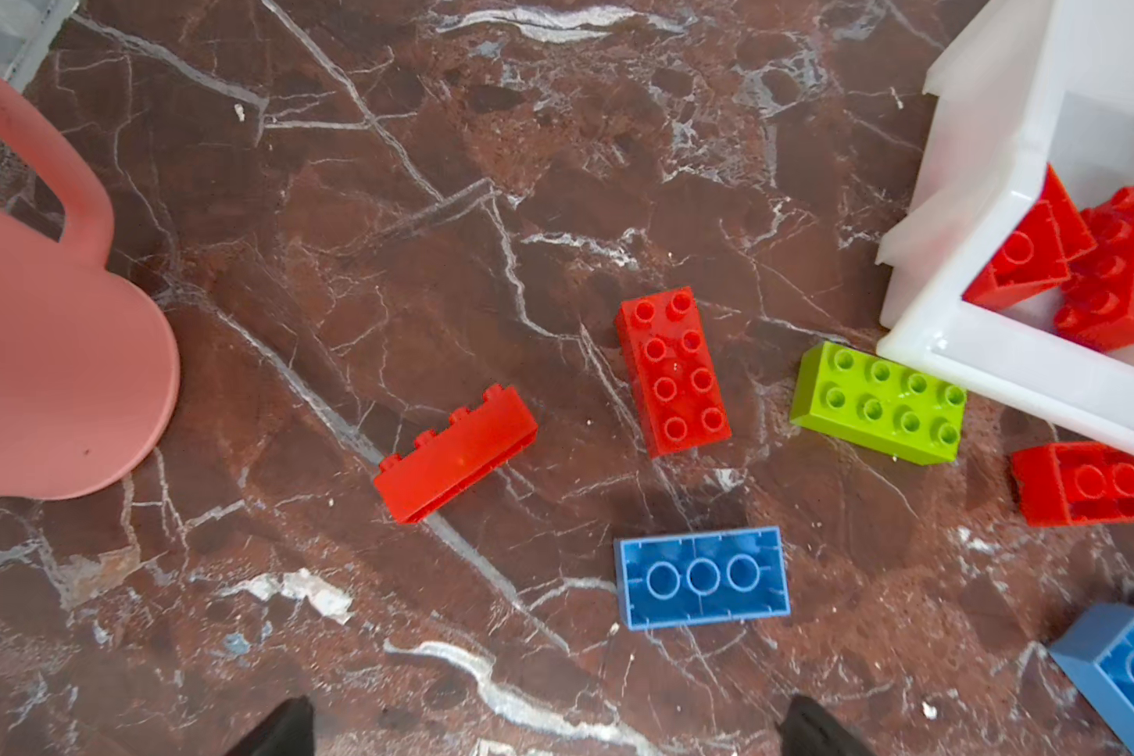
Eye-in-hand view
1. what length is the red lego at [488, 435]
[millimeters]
63 millimeters.
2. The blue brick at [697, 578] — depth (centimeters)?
21.4 centimeters.
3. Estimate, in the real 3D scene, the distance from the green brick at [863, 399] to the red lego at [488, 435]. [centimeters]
15.9 centimeters.
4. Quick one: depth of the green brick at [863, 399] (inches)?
8.8 inches.
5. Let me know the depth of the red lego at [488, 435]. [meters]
0.203 meters.
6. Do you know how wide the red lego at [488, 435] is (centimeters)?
2.2 centimeters.
